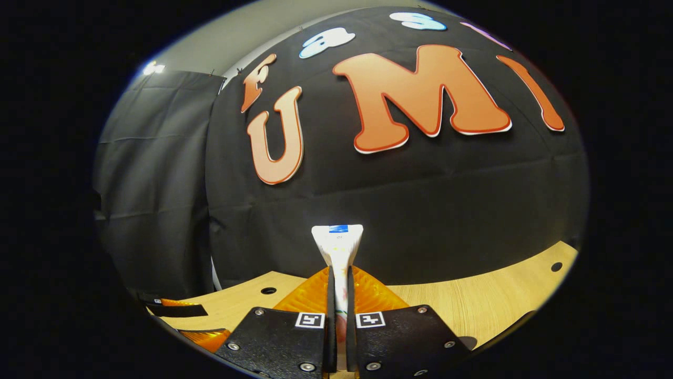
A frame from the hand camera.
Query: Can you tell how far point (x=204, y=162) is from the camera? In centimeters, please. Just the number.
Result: 59.4
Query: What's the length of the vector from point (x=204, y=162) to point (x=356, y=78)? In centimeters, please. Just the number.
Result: 74.7
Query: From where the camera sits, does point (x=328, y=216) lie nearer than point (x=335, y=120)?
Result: no
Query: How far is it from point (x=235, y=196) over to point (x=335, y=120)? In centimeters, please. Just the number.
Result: 51.8
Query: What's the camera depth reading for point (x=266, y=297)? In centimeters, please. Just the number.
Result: 37.9
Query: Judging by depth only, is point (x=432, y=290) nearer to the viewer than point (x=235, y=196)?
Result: yes
